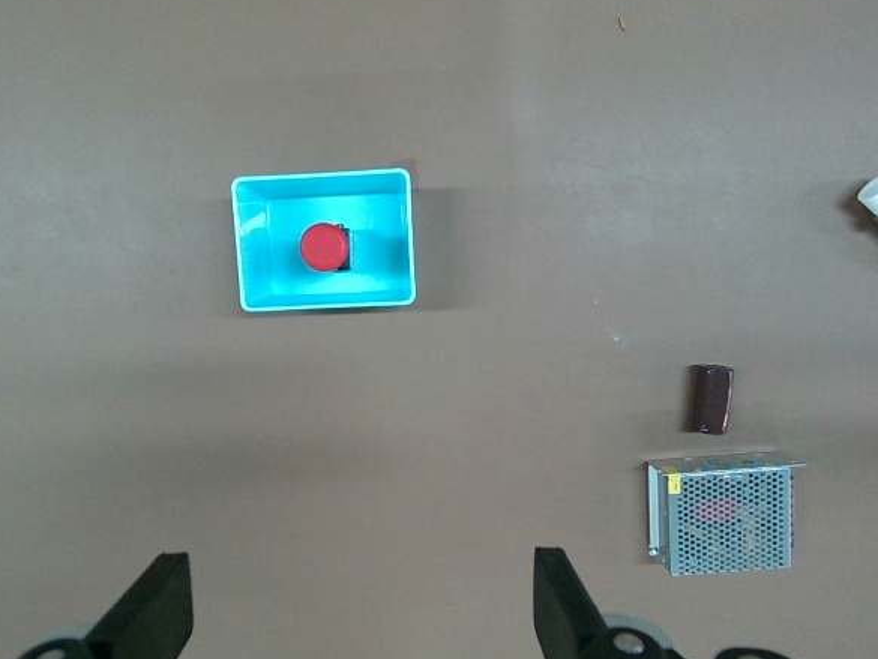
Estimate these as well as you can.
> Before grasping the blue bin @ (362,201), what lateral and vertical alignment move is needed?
27mm left and 159mm up to line up with the blue bin.
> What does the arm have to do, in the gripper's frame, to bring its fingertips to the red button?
It needs 53mm left, 117mm up and 308mm forward.
